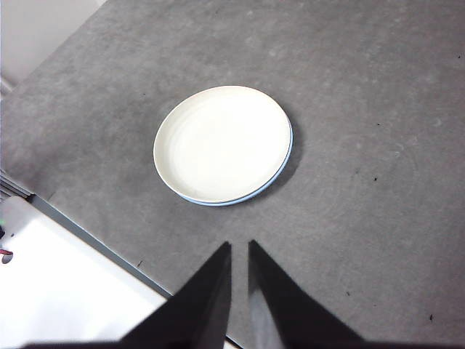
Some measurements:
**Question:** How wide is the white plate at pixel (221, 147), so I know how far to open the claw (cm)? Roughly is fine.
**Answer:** Roughly 20 cm.

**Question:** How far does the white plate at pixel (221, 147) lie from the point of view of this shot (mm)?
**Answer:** Roughly 495 mm.

